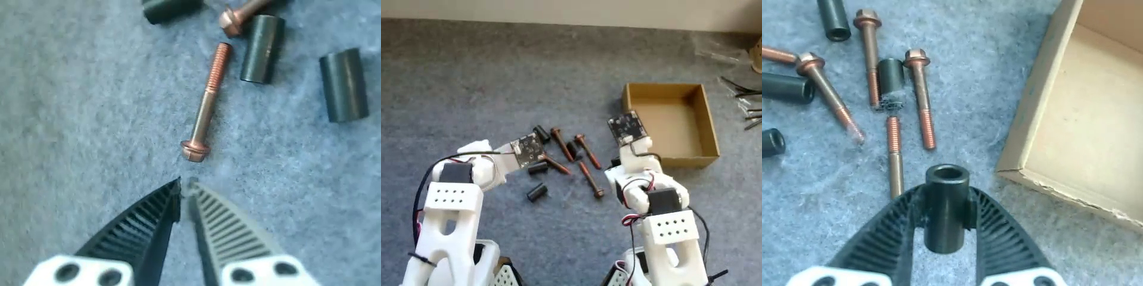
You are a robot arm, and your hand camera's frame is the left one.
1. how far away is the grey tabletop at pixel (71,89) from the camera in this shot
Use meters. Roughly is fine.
I'd say 0.22 m.
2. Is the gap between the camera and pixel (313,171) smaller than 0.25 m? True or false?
True.
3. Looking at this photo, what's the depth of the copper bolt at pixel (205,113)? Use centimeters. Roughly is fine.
17 cm, roughly.
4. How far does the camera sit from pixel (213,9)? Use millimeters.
It's 162 mm away.
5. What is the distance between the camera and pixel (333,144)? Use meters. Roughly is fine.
The camera is 0.15 m from pixel (333,144).
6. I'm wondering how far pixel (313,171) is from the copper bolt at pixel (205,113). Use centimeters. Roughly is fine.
I'd say 7 cm.
